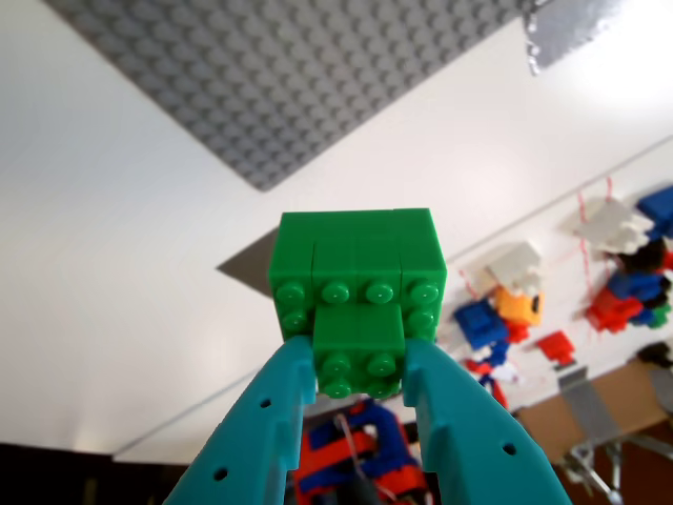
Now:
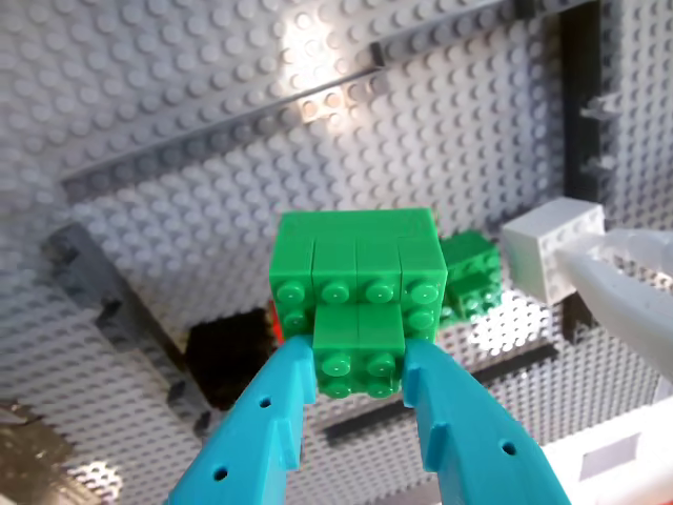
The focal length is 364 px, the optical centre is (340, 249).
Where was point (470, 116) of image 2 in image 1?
out of view
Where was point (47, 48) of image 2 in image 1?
out of view
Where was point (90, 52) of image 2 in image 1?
out of view
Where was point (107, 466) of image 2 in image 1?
out of view
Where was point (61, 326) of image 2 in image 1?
out of view
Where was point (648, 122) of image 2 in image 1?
out of view
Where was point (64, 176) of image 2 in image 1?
out of view
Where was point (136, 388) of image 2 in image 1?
out of view
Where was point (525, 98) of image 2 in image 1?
out of view
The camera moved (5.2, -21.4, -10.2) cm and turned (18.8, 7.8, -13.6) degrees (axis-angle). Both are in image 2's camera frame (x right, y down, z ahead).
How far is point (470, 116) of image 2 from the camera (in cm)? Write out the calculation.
In image 1: out of view, so can't triangulate
Depth by eye ≈ 13.3 cm
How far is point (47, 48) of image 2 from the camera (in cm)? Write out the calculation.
In image 1: out of view, so can't triangulate
Depth by eye ≈ 10.1 cm
